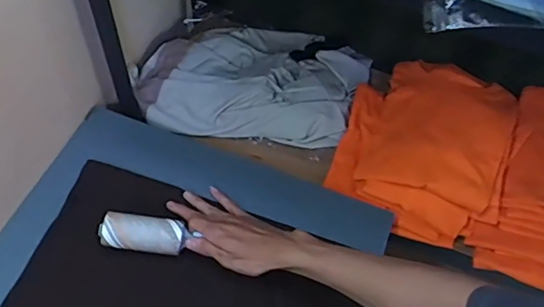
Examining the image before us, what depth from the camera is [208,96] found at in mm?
903

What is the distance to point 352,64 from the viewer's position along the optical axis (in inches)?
38.76

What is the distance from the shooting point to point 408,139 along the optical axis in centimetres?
83.8

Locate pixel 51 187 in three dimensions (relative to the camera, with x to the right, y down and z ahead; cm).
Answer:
(-33.7, 5.3, 81.7)

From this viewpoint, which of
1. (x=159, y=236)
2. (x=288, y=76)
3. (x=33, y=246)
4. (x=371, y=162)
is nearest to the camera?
(x=159, y=236)

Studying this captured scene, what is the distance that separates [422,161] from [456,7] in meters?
0.410

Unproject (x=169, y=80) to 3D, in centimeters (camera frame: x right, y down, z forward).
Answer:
(-17.7, -12.7, 92.7)

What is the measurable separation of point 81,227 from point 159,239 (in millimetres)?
177

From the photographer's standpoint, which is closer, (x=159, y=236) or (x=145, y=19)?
(x=159, y=236)

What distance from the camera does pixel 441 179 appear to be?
79.4 cm

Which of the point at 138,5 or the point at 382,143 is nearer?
the point at 382,143

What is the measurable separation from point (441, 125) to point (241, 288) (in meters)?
0.391

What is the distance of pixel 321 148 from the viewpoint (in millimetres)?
908

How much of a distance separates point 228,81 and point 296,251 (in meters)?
0.378

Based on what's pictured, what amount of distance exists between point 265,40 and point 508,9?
662mm

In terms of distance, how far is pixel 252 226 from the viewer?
0.709 m

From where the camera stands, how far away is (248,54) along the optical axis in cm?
101.2

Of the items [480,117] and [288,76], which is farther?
[288,76]

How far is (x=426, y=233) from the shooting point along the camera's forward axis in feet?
2.669

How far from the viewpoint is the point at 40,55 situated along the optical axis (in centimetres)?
77.5

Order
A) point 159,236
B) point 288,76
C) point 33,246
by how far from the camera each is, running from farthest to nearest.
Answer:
1. point 288,76
2. point 33,246
3. point 159,236

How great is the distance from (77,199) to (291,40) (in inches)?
19.60

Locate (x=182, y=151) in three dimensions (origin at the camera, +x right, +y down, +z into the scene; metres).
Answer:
(-0.145, -0.004, 0.863)
